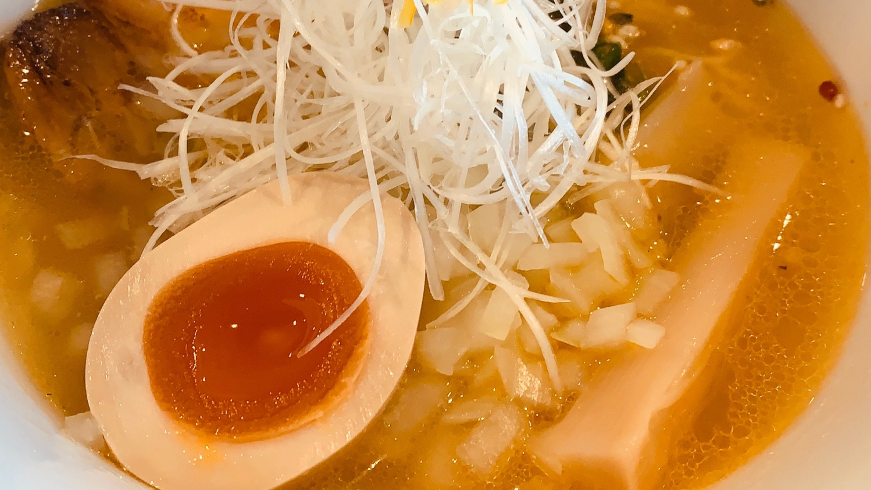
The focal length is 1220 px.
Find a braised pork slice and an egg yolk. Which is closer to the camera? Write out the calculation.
Braised pork slice: at (77, 88), depth: about 19.9 cm
Egg yolk: at (253, 338), depth: about 17.2 cm
Comparison: 17.2 < 19.9
Closer to the camera: egg yolk
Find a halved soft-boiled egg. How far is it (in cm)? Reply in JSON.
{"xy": [256, 338], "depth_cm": 17.2}
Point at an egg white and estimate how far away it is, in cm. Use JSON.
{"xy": [318, 428], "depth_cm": 16.8}
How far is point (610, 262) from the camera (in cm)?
18.7
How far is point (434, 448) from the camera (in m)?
0.17
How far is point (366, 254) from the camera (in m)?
0.18
